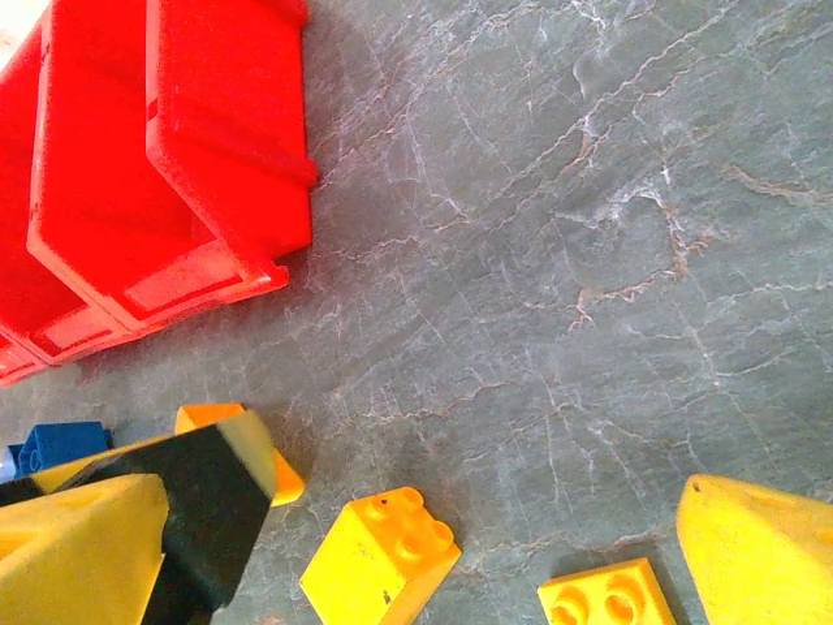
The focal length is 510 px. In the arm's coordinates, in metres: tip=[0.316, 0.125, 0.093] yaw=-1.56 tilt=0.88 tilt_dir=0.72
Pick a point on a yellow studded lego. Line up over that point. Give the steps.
Yellow studded lego: at (385, 554)
Going straight down, the gripper lands at: (583, 458)
Error right in the image ≈ -0.051 m
Error up in the image ≈ -0.029 m
Image right, in the arm's axes = (cos(yaw), sin(yaw)) = (cos(-1.56), sin(-1.56)) = (0.011, -1.000)
Image up, in the arm's axes = (-sin(yaw), cos(yaw)) = (1.000, 0.011)
Move = error right * image right + error up * image up = -0.051 * (0.011, -1.000) + (-0.029) * (1.000, 0.011) = (-0.030, 0.051) m
New position = tip + move = (0.316, 0.125) + (-0.030, 0.051) = (0.286, 0.176) m
Length of the move = sqrt((-0.030)^2 + 0.051^2) = 0.059 m
Already lined up (within 0.02 m)? 0.059 >= 0.02, so no
